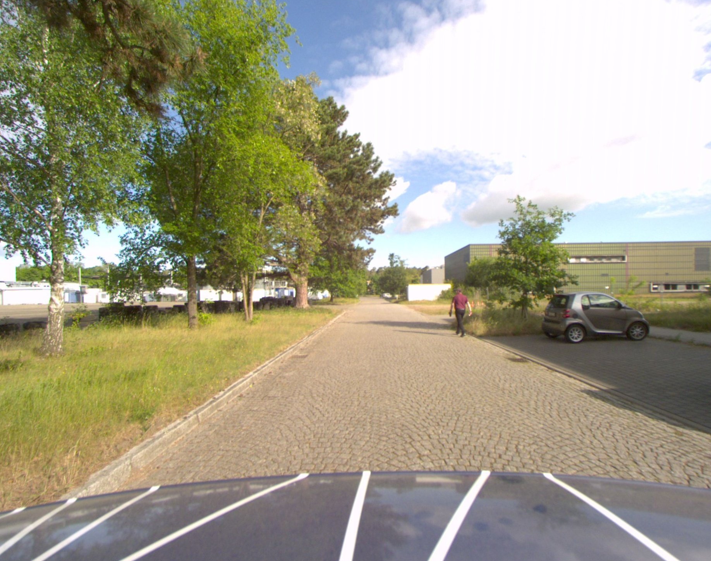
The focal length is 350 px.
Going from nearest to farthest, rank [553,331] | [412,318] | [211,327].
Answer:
[553,331], [211,327], [412,318]

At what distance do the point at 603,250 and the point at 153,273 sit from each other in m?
73.8

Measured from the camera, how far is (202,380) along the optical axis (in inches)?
238

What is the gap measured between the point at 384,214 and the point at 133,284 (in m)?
17.5

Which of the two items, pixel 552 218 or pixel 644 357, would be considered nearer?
pixel 644 357

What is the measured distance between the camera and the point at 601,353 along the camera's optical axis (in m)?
9.26

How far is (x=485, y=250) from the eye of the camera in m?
64.9

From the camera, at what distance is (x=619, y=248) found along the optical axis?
209ft

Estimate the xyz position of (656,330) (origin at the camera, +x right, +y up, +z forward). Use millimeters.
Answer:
(11202, -1878, 12609)

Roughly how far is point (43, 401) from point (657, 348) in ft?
43.5

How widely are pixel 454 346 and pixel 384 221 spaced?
68.1 feet

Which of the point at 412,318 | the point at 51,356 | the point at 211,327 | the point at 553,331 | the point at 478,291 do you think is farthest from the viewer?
the point at 478,291

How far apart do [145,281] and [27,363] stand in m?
6.84

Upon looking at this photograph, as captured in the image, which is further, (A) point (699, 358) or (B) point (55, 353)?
(A) point (699, 358)

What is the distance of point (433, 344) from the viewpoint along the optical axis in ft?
36.6

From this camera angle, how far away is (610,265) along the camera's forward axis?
209 ft

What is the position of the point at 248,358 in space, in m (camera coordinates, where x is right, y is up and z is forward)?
(-2.41, -1.77, 8.04)

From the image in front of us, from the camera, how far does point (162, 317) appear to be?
16.1 metres

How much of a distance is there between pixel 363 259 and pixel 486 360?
79.7ft

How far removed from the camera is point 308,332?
13.8m

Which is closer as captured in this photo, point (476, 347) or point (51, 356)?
point (51, 356)

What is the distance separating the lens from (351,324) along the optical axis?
1920cm

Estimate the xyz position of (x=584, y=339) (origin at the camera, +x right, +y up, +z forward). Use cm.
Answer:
(685, -175, 1021)
